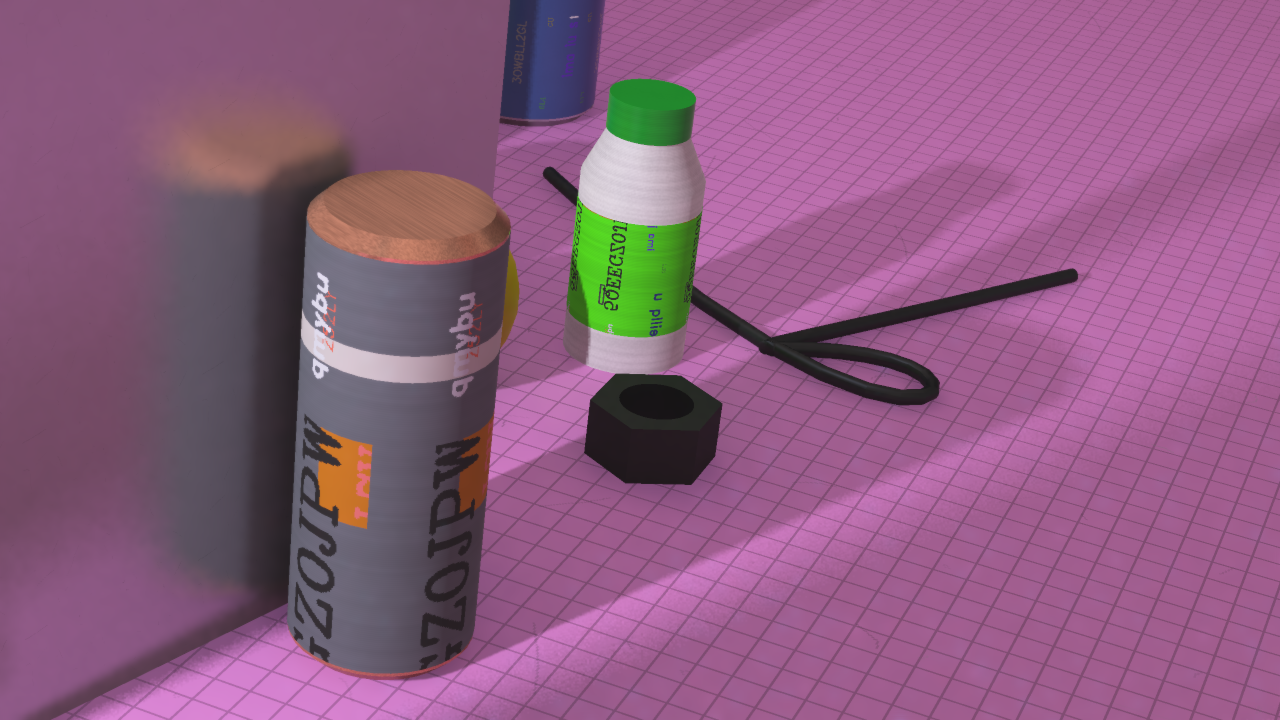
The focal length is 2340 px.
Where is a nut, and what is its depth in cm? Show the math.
Position in the image: (653, 429)
Endpoints: (588, 422), (717, 436)
Size in the image = sqrt((717 - 588)^2 + (436 - 422)^2) = 130 px
True size ≈ 4.3 cm
Depth = focal length * true size / size in the image = 2340 * 4.3 / 130 = 77.4 cm
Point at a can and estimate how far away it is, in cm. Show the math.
Position in the image: (394, 420)
Endpoints: (386, 679), (411, 171)
Size in the image = sqrt((411 - 386)^2 + (679 - 171)^2) = 509 px
True size ≈ 13.9 cm
Depth = focal length * true size / size in the image = 2340 * 13.9 / 509 = 63.9 cm
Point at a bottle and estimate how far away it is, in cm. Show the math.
Position in the image: (636, 233)
Endpoints: (575, 219), (698, 233)
Size in the image = sqrt((698 - 575)^2 + (233 - 219)^2) = 124 px
True size ≈ 4.3 cm
Depth = focal length * true size / size in the image = 2340 * 4.3 / 124 = 81.1 cm
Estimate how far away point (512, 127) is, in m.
1.032
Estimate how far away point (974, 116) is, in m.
1.110
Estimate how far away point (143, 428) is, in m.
0.604
